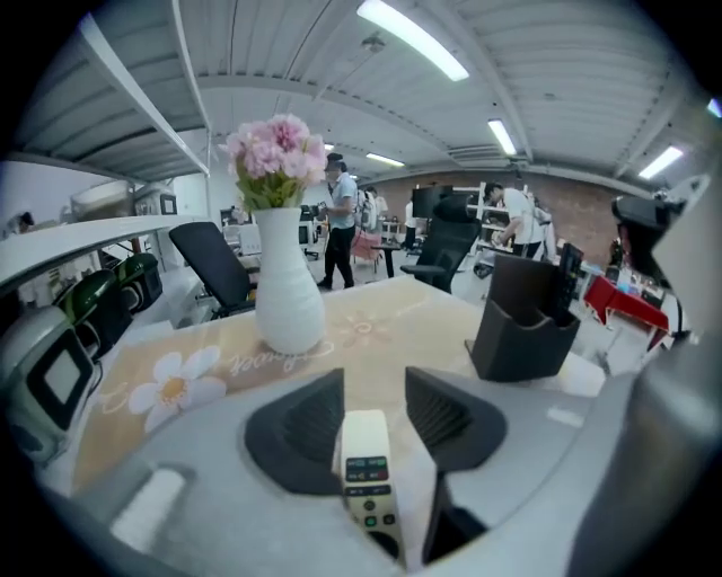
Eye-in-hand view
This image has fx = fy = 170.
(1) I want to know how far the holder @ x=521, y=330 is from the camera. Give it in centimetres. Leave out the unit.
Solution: 16.7
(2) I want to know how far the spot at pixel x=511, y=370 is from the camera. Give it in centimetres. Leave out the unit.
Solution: 18.5
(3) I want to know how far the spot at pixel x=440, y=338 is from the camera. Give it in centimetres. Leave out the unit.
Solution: 29.3
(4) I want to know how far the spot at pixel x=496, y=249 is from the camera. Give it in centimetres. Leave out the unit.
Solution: 339.6
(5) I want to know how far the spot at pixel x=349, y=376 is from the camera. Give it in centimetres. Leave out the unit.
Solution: 21.4
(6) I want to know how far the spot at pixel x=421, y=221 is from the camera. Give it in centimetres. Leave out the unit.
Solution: 439.9
